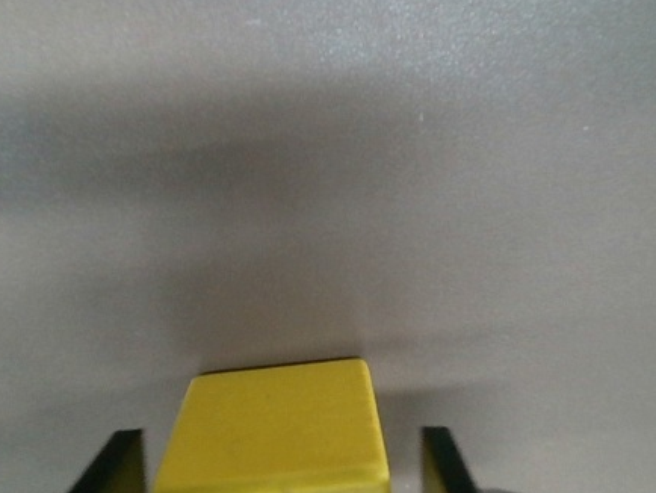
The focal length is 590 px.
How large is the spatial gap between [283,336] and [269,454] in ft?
0.130

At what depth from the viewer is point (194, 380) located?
0.161 m

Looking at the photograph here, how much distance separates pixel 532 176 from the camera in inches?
5.88

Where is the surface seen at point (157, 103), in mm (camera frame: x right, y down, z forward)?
(-41, -35, 141)

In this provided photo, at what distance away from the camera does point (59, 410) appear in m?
0.165

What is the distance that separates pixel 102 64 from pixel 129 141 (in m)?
0.019

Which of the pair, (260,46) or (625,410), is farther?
(625,410)

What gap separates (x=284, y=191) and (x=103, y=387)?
76 millimetres

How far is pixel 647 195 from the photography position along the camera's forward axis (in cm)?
15.2

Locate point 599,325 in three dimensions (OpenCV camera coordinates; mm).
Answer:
(75, 22, 162)

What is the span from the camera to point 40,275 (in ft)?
0.503

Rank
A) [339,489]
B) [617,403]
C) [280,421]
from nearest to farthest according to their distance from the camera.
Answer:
[339,489], [280,421], [617,403]

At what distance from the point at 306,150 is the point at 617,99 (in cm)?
7.8

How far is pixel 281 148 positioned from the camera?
146 millimetres

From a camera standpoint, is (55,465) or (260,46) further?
(55,465)

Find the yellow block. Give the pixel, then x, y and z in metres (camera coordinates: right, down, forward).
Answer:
(281, 437), at (-0.010, 0.043, 0.132)

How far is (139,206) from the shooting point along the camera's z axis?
149 millimetres

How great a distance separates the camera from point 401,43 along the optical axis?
139 mm
